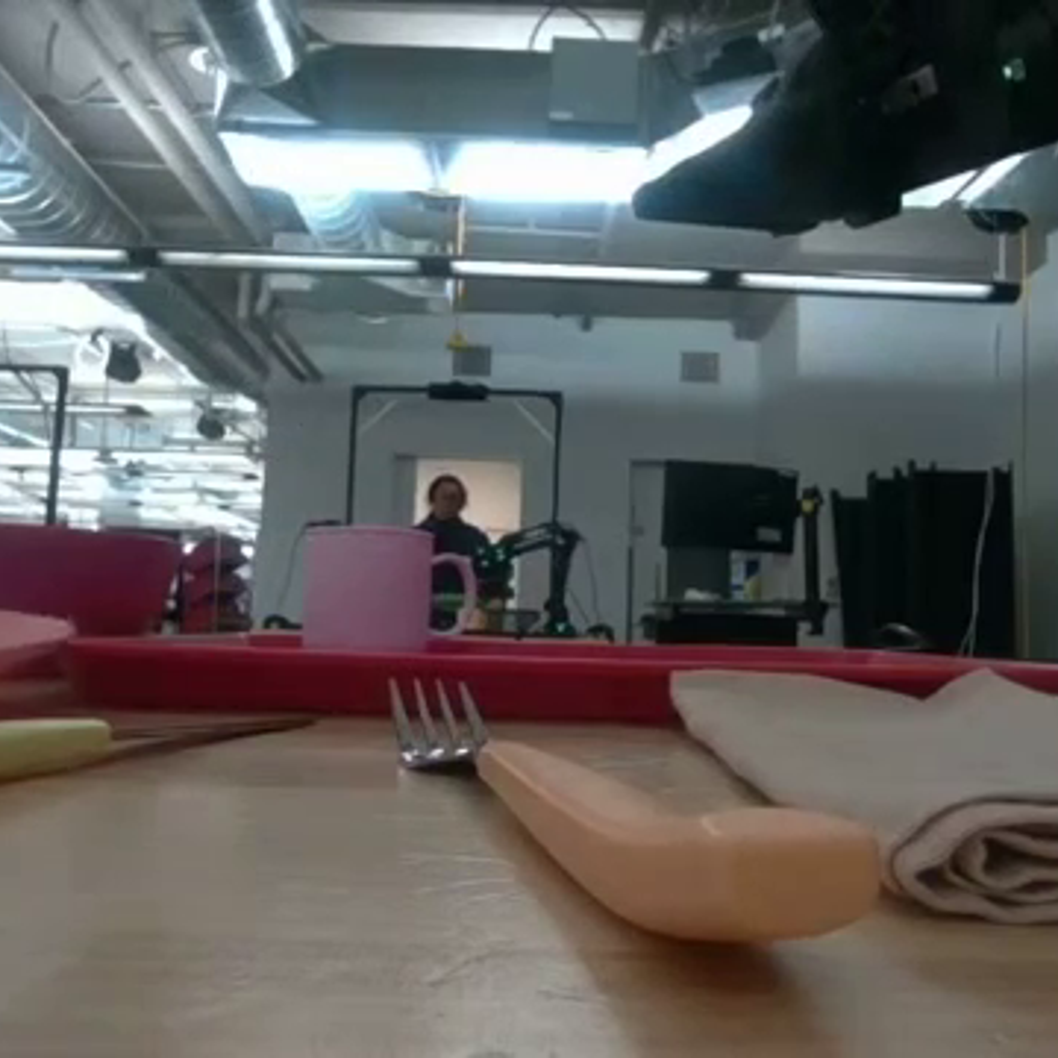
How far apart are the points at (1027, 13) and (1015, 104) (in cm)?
9.5
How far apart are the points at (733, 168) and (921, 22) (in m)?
0.087
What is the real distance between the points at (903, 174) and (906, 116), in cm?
2.0
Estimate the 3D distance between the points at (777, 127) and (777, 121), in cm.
0.3
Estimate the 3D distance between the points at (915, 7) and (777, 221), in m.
0.111
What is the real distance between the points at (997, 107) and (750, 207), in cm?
9.3
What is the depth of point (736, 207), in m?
0.355
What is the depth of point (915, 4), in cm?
27.3
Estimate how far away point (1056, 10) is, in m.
0.343
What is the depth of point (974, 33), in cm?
27.6
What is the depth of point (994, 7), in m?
0.275
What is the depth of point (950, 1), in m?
0.274
